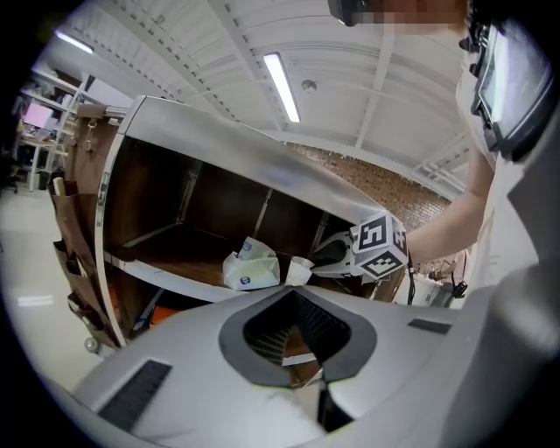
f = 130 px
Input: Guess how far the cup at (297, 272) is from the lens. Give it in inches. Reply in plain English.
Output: The depth is 13.3 inches.
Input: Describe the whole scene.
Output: A wide-angle view shows a metal-framed cart or shelf unit with a dark interior, holding a pale crumpled packet and a small white cup-like item. A person's arm reaches in from the right near a gripper with a black-and-white marker cube, and another gripper's jaws are in the foreground. Behind them is a large room with a white ceiling, a bright strip light and a brick wall.
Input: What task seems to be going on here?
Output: Someone seems to be using a gripper to pick up or place a small white item on a shelf.
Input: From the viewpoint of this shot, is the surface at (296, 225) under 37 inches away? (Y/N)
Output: Y
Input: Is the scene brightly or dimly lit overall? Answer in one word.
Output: Brightly
